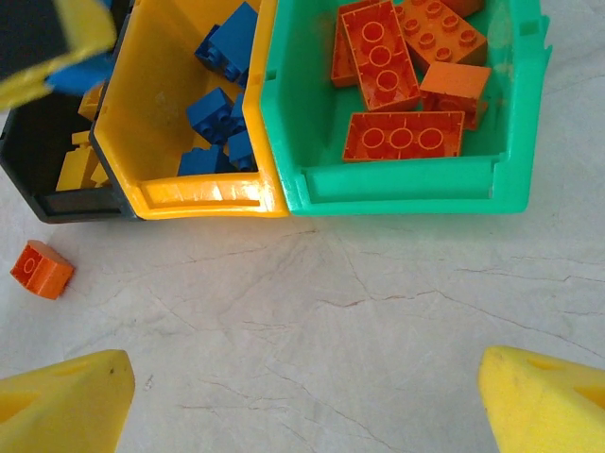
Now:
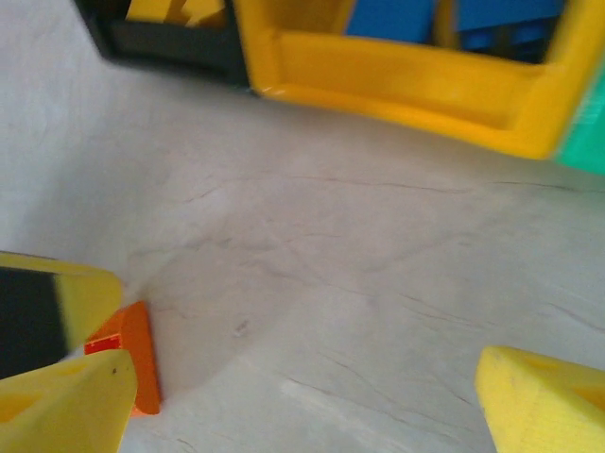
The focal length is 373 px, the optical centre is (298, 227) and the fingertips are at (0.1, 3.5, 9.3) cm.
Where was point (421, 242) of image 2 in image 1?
[247, 285]
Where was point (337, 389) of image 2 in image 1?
[214, 402]
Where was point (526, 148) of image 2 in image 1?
[271, 212]
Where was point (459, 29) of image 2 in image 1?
[235, 159]
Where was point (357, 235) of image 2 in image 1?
[212, 292]
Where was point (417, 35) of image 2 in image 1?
[214, 169]
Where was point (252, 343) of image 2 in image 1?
[157, 390]
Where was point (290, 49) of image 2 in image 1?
[151, 190]
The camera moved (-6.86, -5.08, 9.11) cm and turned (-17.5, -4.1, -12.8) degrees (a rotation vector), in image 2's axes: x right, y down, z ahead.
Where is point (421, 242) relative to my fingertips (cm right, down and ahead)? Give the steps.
In image 1: (247, 285)
Lens distortion: small
Without the rotation = (247, 285) rotated by (17.5, 4.1, 12.8) degrees = (275, 161)
Shift in x = 275 − 421 = -146 px
Pixels from centre = 275 − 298 = -23 px
Depth = (focal length × move right − pixels from centre × move ahead) / shift = (373 × (-6.86) − (-23) × 9.11) / (-146) = (-2558.78 − (-209.53)) / (-146) = -2349.25 / (-146) = 16.1 cm
Right of the camera = (x − centre x) × depth / focal length = (421 − 298) × 16.1 / 373 = 5.3 cm
Down from the camera = (y − centre y) × depth / focal length = (242 − 227) × 16.1 / 373 = 0.6 cm
Offset = (right, down, depth) − fingertips = (5.3, 0.6, 16.1) − (0.1, 3.5, 9.3) = (5.2, -2.9, 6.8) cm
If I closed now, would that point be between the fingertips? no
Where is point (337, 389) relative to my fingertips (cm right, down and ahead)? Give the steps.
In image 1: (214, 402)
Lens distortion: small
Without the rotation = (214, 402) rotated by (17.5, 4.1, 12.8) degrees = (226, 259)
Shift in y = 259 − 389 = -130 px
Pixels from centre = 259 − 227 = 32 px
Depth = (focal length × move down − pixels from centre × move ahead) / shift = (373 × (-5.08) − 32 × 9.11) / (-130) = (-1894.84 − 291.52) / (-130) = -2186.36 / (-130) = 16.8 cm
Right of the camera = (x − centre x) × depth / focal length = (337 − 298) × 16.8 / 373 = 1.8 cm
Down from the camera = (y − centre y) × depth / focal length = (389 − 227) × 16.8 / 373 = 7.3 cm
Offset = (right, down, depth) − fingertips = (1.8, 7.3, 16.8) − (0.1, 3.5, 9.3) = (1.7, 3.8, 7.5) cm
If I closed now, would that point be between the fingertips? no
